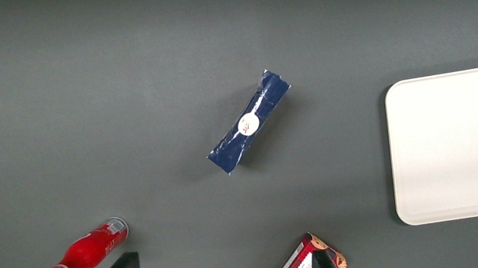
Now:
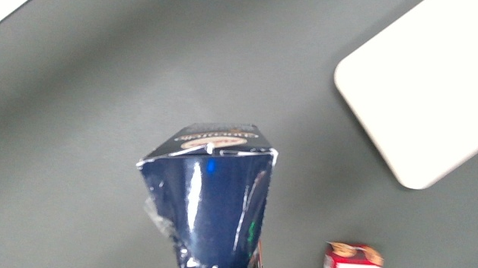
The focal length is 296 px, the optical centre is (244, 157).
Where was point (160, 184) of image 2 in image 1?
moved
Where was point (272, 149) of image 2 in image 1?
moved
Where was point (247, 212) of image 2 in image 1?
moved
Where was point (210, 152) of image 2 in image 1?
moved
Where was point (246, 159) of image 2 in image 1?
moved
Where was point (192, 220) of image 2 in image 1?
moved
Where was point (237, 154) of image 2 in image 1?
moved
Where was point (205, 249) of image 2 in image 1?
moved
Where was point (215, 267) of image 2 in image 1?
moved
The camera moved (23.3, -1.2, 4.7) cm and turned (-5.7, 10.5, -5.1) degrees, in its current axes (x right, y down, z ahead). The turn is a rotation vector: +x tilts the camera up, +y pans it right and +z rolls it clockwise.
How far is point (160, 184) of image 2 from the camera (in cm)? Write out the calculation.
In image 1: it moved, so can't triangulate
Estimated depth ≈ 8.4 cm
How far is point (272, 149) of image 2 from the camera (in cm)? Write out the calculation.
In image 1: it moved, so can't triangulate
Estimated depth ≈ 8.7 cm
